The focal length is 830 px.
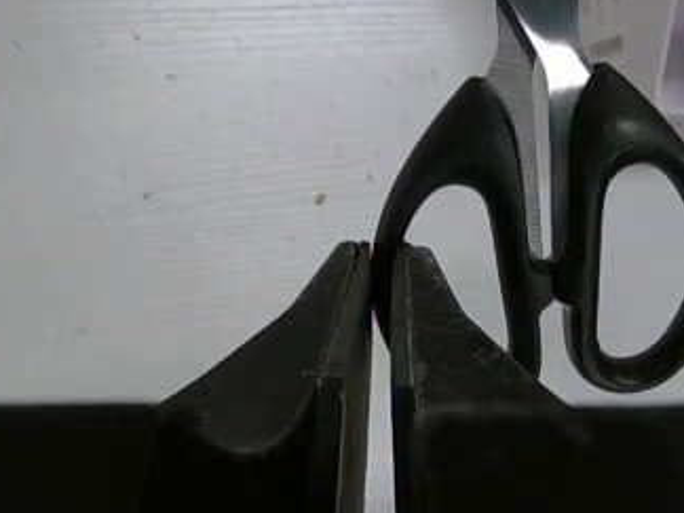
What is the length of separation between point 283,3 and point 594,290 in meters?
0.240

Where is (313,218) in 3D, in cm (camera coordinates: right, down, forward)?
(-1.2, -1.7, 35.2)

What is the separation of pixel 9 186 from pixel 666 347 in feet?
0.815

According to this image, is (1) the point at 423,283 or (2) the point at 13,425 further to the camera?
(1) the point at 423,283

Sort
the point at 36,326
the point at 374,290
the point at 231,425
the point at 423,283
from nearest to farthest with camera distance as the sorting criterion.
the point at 231,425, the point at 423,283, the point at 374,290, the point at 36,326

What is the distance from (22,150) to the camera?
0.316 metres

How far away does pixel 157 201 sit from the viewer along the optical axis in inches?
13.06

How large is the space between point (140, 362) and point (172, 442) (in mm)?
299

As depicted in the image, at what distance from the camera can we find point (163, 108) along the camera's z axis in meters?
0.331

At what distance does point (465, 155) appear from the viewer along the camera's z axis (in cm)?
13.7

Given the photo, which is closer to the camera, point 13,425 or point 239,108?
point 13,425

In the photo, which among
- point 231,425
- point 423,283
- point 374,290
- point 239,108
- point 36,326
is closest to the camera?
point 231,425

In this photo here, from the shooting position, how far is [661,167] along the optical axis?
0.457 ft

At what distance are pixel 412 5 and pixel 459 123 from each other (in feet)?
0.809

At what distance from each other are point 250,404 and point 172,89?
0.271 meters

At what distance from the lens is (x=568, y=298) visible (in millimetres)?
147

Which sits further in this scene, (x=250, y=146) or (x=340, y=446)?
(x=250, y=146)

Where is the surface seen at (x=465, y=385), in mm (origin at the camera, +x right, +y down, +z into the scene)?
(13, 13, 84)

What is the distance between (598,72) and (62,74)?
0.241 metres

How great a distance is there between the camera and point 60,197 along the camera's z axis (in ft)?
1.051

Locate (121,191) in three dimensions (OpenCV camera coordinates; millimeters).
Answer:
(-85, -26, 328)

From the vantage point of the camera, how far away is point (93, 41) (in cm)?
32.2

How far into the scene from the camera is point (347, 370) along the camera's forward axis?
95mm
